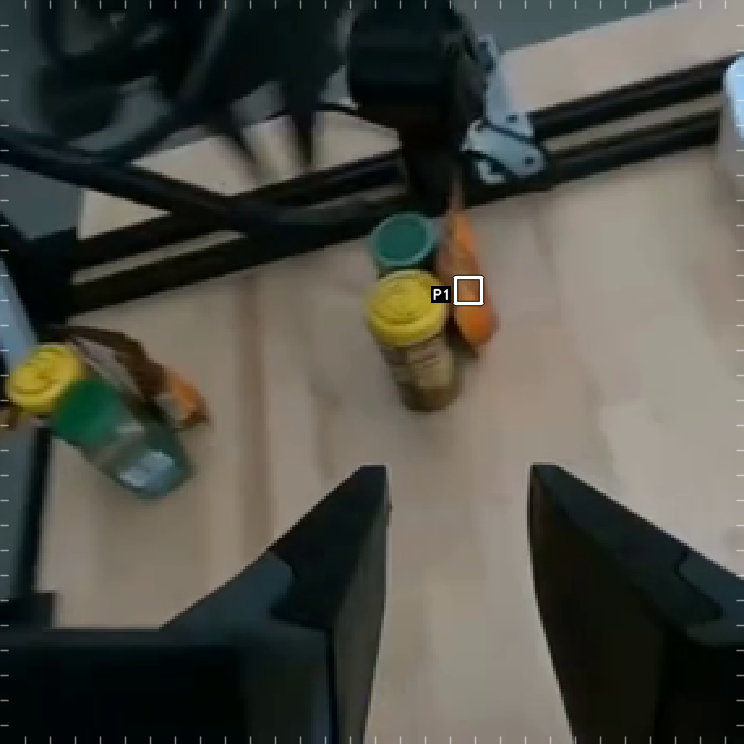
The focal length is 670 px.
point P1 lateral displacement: 4.0 cm to the right
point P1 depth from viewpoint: 45.0 cm
